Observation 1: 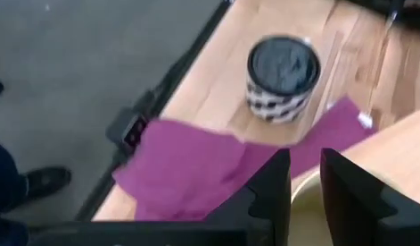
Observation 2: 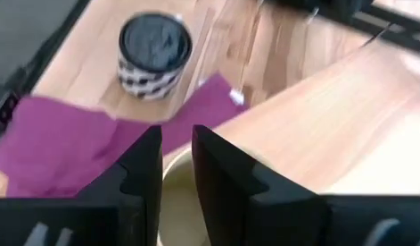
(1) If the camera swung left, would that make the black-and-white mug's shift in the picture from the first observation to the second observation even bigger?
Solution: no
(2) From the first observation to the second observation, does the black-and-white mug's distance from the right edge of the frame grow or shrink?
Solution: grow
